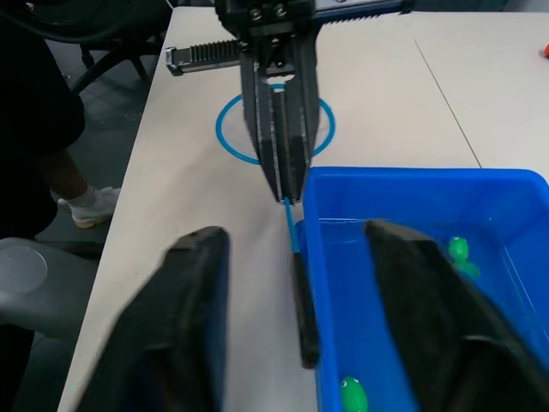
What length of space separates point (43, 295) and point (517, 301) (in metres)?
0.468

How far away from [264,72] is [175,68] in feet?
0.199

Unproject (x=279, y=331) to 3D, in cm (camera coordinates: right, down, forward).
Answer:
(0.4, 9.7, 25.2)

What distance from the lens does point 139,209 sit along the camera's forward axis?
12.45 inches

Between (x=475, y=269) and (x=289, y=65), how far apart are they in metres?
0.235

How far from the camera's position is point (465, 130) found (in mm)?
393

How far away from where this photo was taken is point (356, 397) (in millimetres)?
207

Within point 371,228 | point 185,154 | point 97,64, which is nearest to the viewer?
point 371,228

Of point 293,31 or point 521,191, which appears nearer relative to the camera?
point 293,31

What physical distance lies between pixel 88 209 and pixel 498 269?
3.266ft

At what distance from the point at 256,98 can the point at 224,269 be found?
8.5cm

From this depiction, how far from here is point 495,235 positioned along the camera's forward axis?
292 mm

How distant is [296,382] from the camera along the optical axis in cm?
23.2

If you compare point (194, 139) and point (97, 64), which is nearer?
point (194, 139)

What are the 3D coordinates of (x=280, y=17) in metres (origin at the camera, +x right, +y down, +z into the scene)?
(0.002, -0.076, 0.137)

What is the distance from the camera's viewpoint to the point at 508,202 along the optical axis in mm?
271

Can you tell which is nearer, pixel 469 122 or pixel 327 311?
pixel 327 311

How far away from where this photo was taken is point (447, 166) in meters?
0.359

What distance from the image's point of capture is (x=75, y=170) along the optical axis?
2.953 feet

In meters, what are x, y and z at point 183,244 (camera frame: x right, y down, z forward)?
(-0.023, 0.010, 0.083)

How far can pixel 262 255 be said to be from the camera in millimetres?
287

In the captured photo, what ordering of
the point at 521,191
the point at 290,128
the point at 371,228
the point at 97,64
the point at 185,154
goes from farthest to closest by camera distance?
the point at 97,64 > the point at 185,154 > the point at 521,191 > the point at 290,128 > the point at 371,228

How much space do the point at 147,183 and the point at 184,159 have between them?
0.046m
